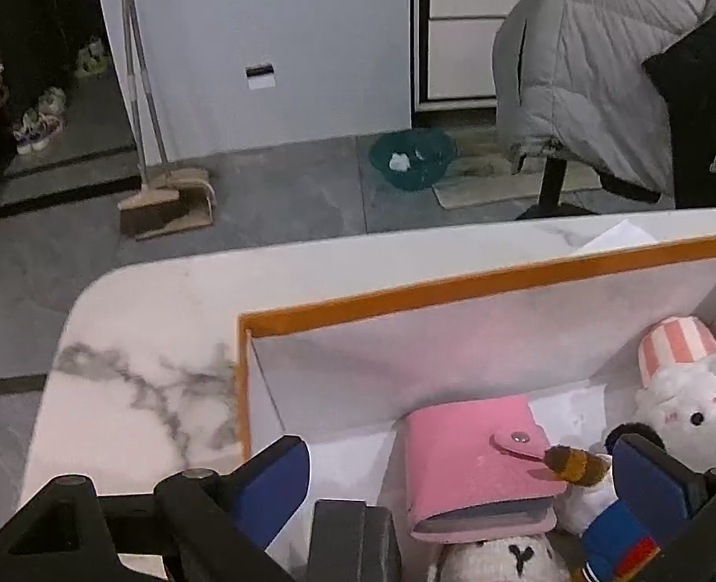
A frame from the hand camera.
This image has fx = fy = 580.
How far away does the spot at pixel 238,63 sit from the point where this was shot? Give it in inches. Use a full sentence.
The distance from the camera to the spot at pixel 238,63 is 65.6 inches.
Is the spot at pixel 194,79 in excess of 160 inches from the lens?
no
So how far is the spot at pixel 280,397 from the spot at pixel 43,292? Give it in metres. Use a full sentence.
The actual distance between the spot at pixel 280,397 and the spot at pixel 43,292 is close to 1.594 metres.
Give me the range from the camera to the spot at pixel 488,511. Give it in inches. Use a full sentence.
From where the picture was taken, the spot at pixel 488,511 is about 9.7 inches away.
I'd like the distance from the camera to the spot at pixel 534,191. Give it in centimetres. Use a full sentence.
The distance between the lens and the spot at pixel 534,191 is 168.5 centimetres.
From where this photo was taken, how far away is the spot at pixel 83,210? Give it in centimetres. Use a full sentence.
The camera sees the spot at pixel 83,210 at a depth of 187.7 centimetres.
